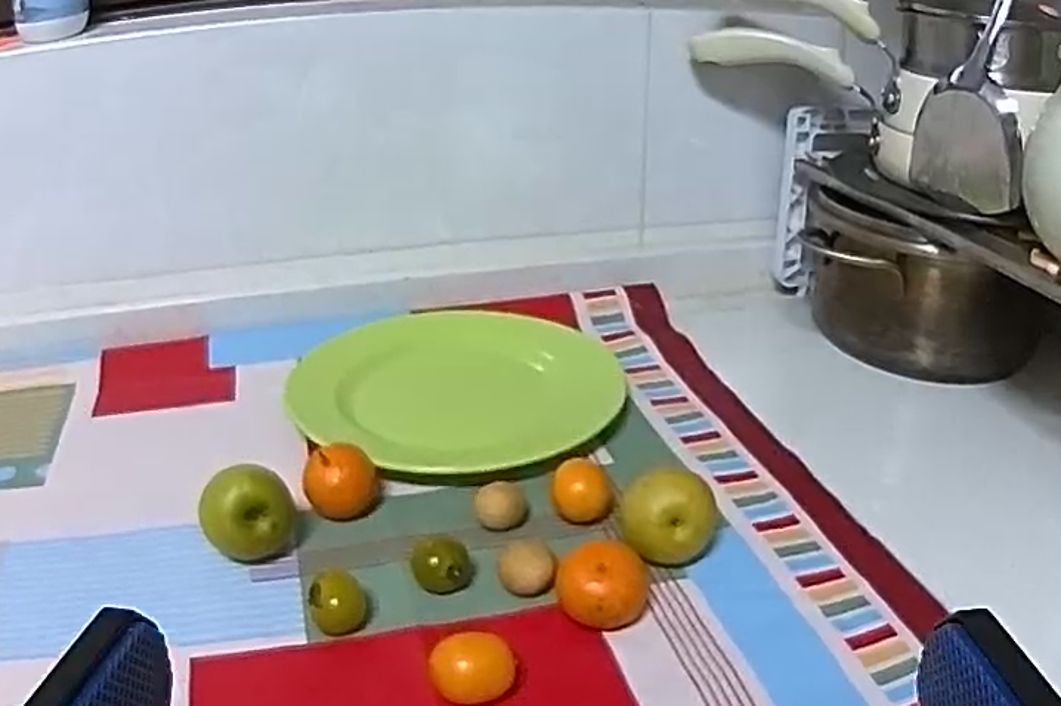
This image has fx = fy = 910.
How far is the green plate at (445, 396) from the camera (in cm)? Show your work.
Physical span ≈ 22.0 cm
Edge pixels: (285, 394), (625, 394)
Apparent span = 625 − 285 = 340 px
Depth = focal length × physical span / apparent span = 910 × 22.0 / 340 = 58.9 cm
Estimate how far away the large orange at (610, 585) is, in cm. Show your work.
Physical span ≈ 4.2 cm
Edge pixels: (554, 585), (647, 585)
Apparent span = 647 − 554 = 93 px
Depth = focal length × physical span / apparent span = 910 × 4.2 / 93 = 41.1 cm
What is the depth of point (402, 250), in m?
0.71
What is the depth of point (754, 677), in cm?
37.5
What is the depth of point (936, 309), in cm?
61.4
